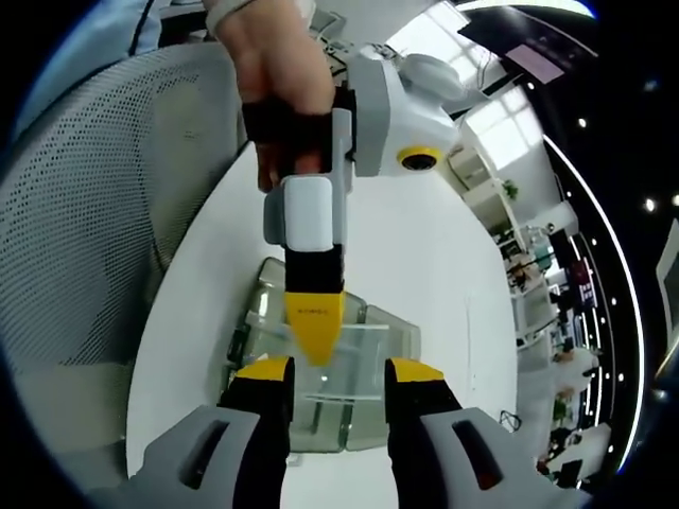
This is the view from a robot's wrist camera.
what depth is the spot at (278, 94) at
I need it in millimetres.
Approx. 88 mm.
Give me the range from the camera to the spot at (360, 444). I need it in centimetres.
Approx. 17.3 cm.
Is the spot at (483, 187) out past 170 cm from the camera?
Yes.
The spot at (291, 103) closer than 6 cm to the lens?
No.
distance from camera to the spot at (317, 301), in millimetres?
Approx. 101 mm.
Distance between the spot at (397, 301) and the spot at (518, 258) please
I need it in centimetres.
Approx. 406.8 cm.
